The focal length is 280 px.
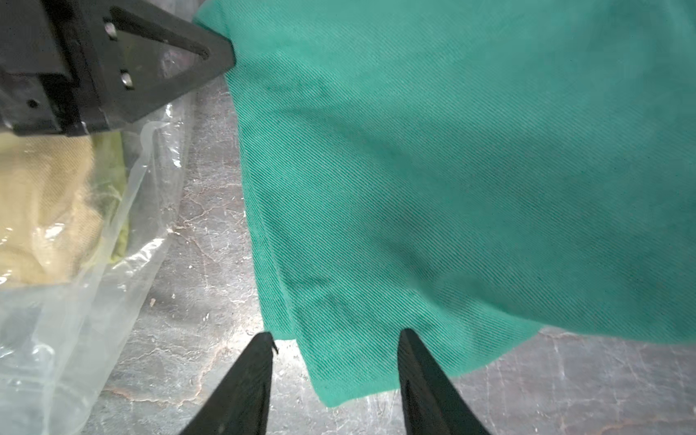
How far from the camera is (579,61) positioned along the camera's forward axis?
144 mm

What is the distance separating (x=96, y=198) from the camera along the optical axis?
7.12 inches

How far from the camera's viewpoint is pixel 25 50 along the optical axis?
0.299 feet

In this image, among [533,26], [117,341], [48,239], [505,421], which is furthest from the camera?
[117,341]

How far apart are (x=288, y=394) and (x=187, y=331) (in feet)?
0.292

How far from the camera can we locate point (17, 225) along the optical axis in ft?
0.514

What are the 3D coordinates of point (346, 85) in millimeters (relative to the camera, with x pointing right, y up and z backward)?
(-1, 73, -159)

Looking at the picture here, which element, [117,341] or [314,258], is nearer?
[314,258]

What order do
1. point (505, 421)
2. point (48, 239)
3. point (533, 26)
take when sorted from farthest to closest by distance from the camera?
point (505, 421), point (48, 239), point (533, 26)

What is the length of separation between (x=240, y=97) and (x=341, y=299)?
13.4 cm

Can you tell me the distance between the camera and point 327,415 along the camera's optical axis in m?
0.204

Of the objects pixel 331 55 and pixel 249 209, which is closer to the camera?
pixel 331 55

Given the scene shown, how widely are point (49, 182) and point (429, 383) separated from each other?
0.232 meters

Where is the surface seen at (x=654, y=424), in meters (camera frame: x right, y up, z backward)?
(0.184, -0.116, -0.184)

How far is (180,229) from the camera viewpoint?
211mm

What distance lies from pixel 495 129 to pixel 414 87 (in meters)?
0.049

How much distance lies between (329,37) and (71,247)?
8.09 inches

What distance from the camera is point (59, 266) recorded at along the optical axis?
0.173m

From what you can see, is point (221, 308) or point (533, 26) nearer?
point (533, 26)

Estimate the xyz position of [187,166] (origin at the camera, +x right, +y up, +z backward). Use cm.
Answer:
(-12.6, 3.8, -20.8)

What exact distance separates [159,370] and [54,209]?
0.436ft

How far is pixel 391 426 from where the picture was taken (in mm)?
200

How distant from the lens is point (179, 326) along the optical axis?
21.4 centimetres
